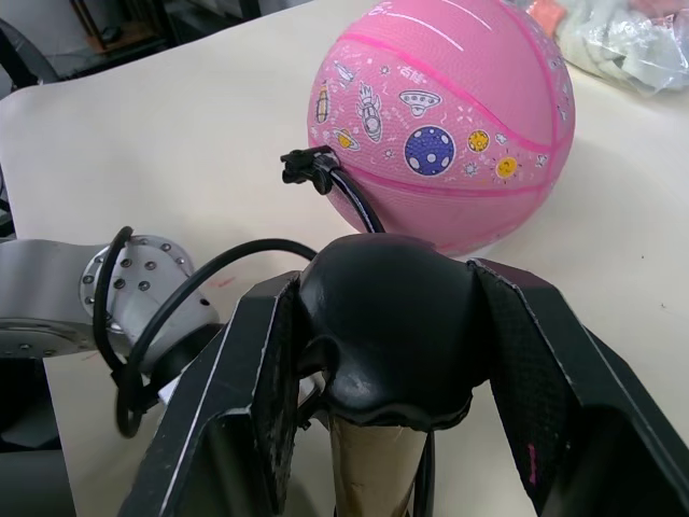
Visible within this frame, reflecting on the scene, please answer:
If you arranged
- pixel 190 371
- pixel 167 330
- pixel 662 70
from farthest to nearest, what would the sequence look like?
pixel 662 70 → pixel 167 330 → pixel 190 371

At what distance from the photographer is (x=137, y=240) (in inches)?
9.23

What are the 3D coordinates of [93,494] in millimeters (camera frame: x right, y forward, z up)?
(-142, 232, -134)

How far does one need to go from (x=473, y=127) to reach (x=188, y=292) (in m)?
0.168

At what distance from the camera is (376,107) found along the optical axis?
23.3 cm

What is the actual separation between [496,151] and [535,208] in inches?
2.60

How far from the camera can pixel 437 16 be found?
23.2cm

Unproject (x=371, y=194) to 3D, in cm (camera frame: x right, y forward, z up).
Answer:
(1.5, 24.8, 3.6)

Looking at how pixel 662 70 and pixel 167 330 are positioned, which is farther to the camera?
pixel 662 70

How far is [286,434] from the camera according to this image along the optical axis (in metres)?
0.071

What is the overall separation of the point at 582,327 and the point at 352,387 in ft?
0.124

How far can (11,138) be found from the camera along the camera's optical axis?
56.4 centimetres

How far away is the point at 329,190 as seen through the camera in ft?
0.789

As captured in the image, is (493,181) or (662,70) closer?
(493,181)

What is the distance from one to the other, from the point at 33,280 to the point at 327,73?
0.205 m

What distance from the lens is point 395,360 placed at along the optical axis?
0.239 feet

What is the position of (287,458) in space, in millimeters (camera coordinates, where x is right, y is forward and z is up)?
(-10, 73, -35)

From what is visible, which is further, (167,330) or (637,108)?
(637,108)

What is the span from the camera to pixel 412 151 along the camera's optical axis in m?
0.230

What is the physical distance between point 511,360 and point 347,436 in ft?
0.114

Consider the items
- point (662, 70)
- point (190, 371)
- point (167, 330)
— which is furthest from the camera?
point (662, 70)

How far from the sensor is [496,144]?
0.228 metres

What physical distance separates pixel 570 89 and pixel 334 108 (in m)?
0.150
